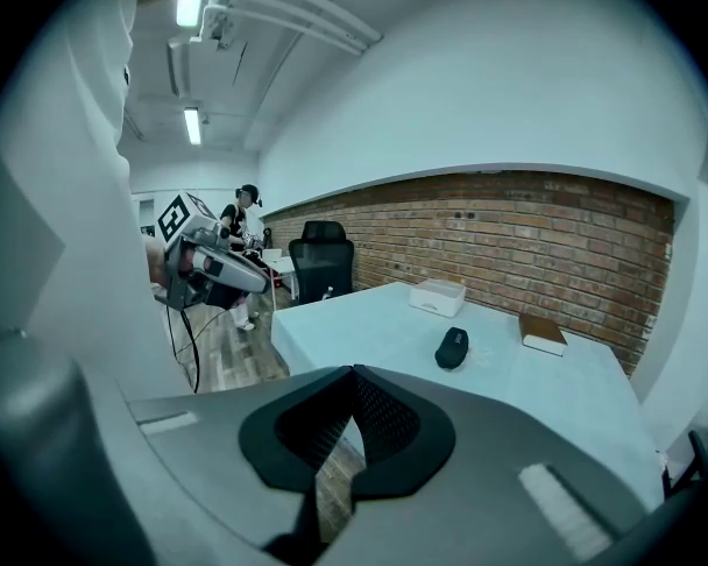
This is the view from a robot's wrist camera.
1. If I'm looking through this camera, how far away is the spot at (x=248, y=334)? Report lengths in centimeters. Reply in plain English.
From where the picture was taken, the spot at (x=248, y=334) is about 170 cm away.
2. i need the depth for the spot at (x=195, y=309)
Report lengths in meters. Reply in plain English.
From the viewpoint of this photo, the spot at (x=195, y=309) is 2.08 m away.
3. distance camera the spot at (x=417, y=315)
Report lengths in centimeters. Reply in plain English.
The spot at (x=417, y=315) has a depth from the camera of 68 cm.
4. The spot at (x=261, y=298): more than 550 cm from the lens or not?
No.
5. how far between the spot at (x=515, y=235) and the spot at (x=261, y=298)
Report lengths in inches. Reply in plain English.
Going straight from the spot at (x=515, y=235) to the spot at (x=261, y=298) covers 120 in.
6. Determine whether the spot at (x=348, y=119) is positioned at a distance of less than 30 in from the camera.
No.
